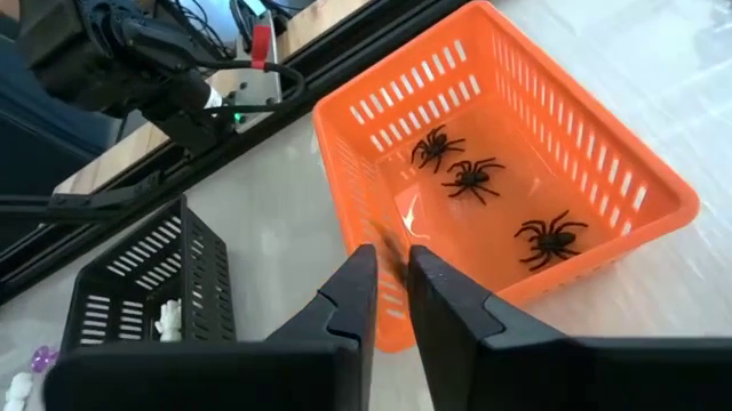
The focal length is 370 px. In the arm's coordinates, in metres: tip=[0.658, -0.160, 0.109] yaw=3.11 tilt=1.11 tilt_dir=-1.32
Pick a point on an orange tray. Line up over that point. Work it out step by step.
Orange tray: at (595, 148)
Where the gripper would land: (478, 350)
Error right in the image ≈ 0.069 m
Error up in the image ≈ 0.054 m
Image right, in the arm's axes = (cos(yaw), sin(yaw)) = (cos(3.11), sin(3.11)) = (-1.000, 0.032)
Image up, in the arm's axes = (-sin(yaw), cos(yaw)) = (-0.032, -1.000)
Move = error right × image right + error up × image up = 0.069 × (-1.000, 0.032) + 0.054 × (-0.032, -1.000) = (-0.071, -0.052) m
Target = tip + move = (0.658, -0.160) + (-0.071, -0.052) = (0.587, -0.212) m
Length of the move = √((-0.071)² + (-0.052)²) = 0.088 m
Lined up before moving (within 0.02 m)? 0.088 ≥ 0.02, so no
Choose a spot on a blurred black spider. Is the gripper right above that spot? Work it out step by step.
Blurred black spider: at (389, 247)
Where the gripper would land: (478, 350)
Error right in the image ≈ -0.026 m
Error up in the image ≈ 0.044 m
Image right, in the arm's axes = (cos(yaw), sin(yaw)) = (cos(3.11), sin(3.11)) = (-1.000, 0.032)
Image up, in the arm's axes = (-sin(yaw), cos(yaw)) = (-0.032, -1.000)
Move = error right × image right + error up × image up = -0.026 × (-1.000, 0.032) + 0.044 × (-0.032, -1.000) = (0.025, -0.045) m
Target = tip + move = (0.658, -0.160) + (0.025, -0.045) = (0.683, -0.205) m
Length of the move = √(0.025² + (-0.045)²) = 0.051 m
Lined up (within 0.02 m)? 0.051 ≥ 0.02, so no
